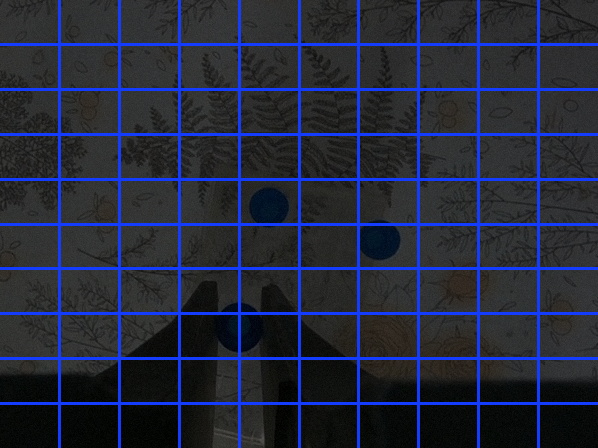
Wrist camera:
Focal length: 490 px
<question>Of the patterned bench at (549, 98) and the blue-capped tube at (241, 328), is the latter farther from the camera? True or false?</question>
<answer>false</answer>
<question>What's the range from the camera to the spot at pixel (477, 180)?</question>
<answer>about 0.244 metres</answer>
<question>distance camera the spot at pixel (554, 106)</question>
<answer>about 0.246 metres</answer>
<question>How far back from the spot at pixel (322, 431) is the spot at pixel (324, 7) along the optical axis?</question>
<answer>about 0.200 metres</answer>
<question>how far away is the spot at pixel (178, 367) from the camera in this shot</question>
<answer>about 0.079 metres</answer>
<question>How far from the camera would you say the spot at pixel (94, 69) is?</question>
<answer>about 0.246 metres</answer>
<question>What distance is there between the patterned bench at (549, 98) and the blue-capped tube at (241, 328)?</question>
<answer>about 0.201 metres</answer>
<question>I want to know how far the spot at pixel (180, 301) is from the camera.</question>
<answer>about 0.241 metres</answer>
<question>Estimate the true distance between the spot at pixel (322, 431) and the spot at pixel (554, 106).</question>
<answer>about 0.243 metres</answer>
